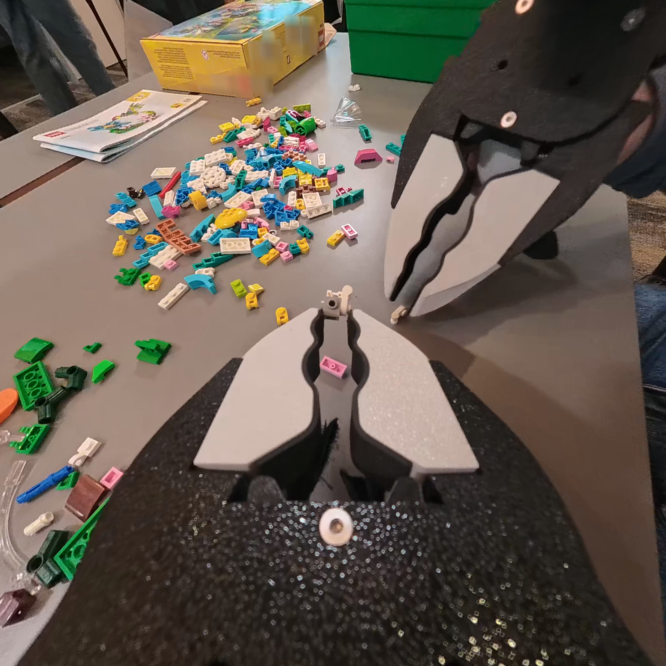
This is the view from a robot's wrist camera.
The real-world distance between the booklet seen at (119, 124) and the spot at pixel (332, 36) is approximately 45.7 cm.
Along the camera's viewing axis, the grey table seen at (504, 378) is 16.7 cm out.
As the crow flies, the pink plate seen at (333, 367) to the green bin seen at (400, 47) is 49.8 cm.
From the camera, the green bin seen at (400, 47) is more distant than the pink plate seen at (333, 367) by 22.8 cm.
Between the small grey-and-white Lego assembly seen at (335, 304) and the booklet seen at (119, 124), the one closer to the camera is the small grey-and-white Lego assembly.
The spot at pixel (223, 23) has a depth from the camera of 44.0 cm.
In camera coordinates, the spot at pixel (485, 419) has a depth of 7.5 cm.
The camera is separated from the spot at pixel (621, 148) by 11.3 cm.
